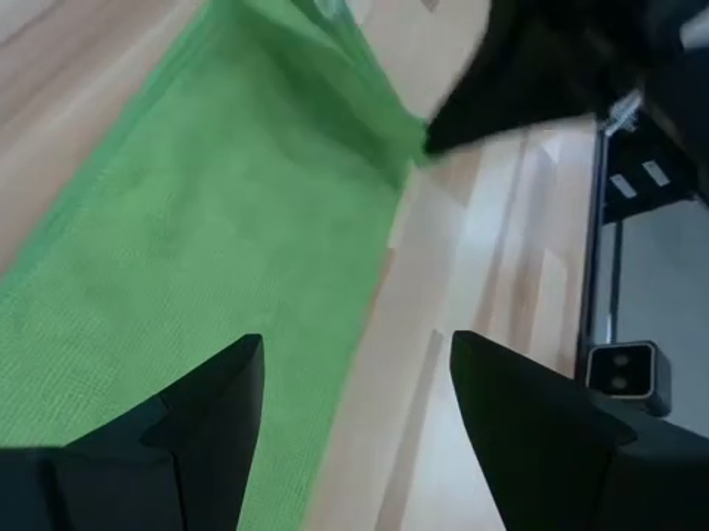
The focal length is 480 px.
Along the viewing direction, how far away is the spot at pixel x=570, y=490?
67mm

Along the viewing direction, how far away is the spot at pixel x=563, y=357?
373mm

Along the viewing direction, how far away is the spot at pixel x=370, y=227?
282mm

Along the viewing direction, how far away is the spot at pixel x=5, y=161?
170mm

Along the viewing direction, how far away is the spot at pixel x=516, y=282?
362mm

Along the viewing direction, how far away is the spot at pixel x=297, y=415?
218mm

